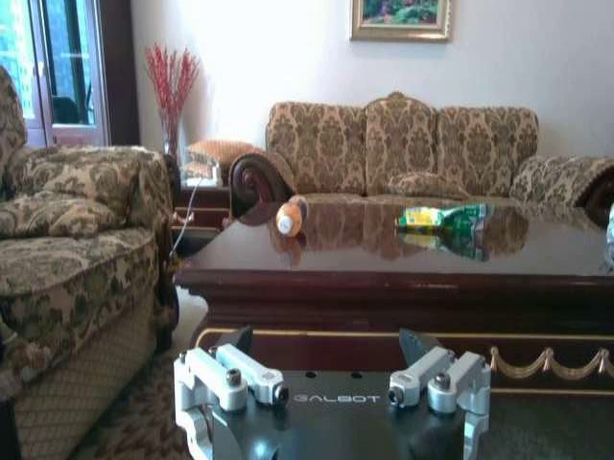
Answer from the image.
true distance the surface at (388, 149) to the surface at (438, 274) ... 1.86 m
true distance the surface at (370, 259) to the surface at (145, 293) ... 0.86 m
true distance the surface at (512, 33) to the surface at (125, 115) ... 3.17 m
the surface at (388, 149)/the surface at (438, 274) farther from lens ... the surface at (388, 149)
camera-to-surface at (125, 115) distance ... 2.45 m
